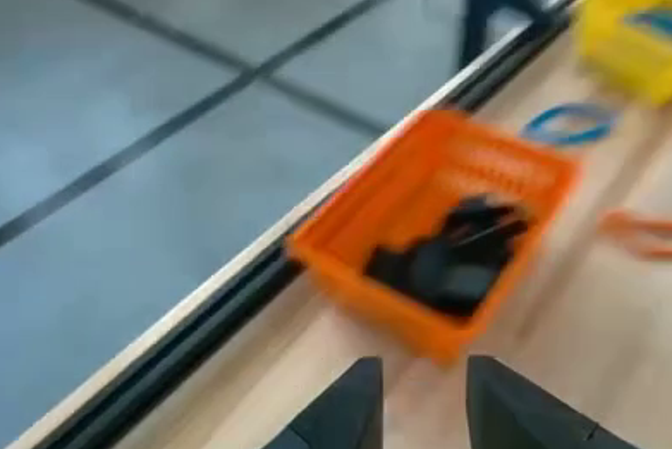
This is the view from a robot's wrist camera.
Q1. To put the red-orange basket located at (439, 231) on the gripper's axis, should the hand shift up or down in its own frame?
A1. down

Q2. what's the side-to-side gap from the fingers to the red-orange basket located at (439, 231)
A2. 2.4 centimeters to the right

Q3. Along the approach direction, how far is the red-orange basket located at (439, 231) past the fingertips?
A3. 22.7 centimeters

